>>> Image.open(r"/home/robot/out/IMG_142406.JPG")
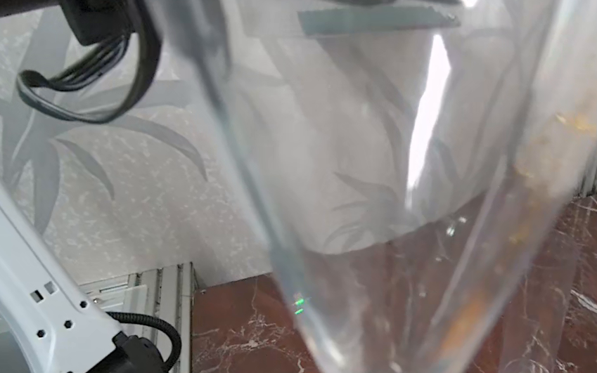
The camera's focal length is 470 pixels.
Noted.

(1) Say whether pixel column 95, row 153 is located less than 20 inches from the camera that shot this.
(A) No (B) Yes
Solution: (A)
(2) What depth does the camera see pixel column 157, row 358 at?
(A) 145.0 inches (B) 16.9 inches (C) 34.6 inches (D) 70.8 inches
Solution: (B)
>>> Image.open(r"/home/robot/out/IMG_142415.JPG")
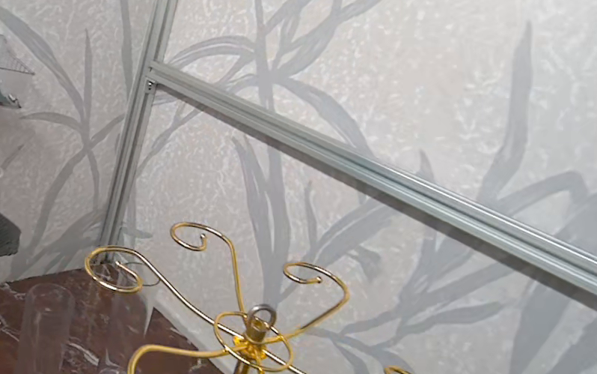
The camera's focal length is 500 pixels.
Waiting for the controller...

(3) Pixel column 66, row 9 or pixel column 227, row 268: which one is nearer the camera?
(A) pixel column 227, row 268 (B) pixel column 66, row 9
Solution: (B)
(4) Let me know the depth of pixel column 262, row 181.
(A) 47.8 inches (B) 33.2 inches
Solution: (B)
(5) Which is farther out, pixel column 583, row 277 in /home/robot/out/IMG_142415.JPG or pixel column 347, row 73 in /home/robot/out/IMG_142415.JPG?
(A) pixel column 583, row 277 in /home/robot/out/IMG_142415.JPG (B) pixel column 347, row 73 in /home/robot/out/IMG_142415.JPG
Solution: (B)
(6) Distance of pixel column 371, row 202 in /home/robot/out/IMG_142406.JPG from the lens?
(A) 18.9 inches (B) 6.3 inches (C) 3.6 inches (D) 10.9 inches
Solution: (C)
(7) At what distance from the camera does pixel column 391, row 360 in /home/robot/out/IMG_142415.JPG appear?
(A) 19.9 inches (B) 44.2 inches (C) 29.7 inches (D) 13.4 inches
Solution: (C)
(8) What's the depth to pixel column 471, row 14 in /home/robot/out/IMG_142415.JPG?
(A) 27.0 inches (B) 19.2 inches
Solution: (A)
